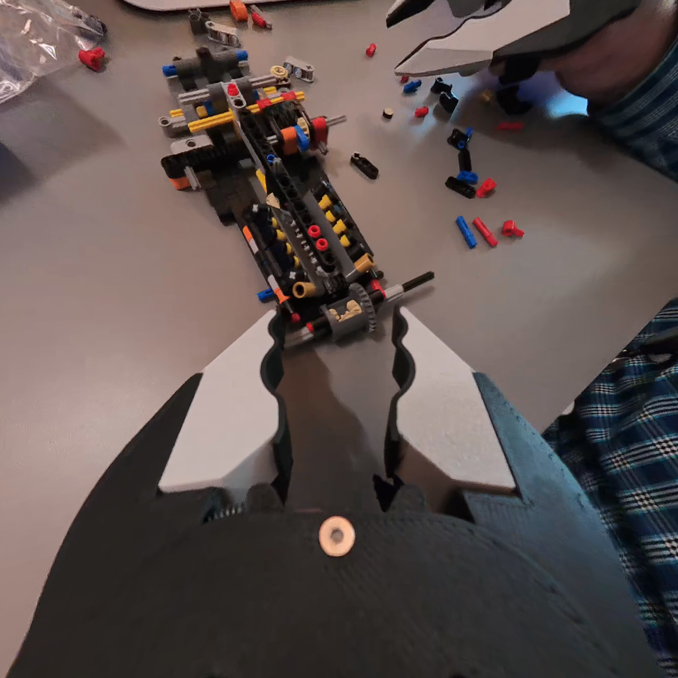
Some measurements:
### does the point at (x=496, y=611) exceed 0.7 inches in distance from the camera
Yes

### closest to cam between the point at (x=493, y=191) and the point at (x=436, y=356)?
The point at (x=436, y=356)

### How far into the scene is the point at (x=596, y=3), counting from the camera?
6.4 inches

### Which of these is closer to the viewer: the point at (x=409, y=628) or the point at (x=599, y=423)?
The point at (x=409, y=628)

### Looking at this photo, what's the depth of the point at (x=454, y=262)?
7.6 inches

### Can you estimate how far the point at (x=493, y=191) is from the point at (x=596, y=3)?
4.0 inches

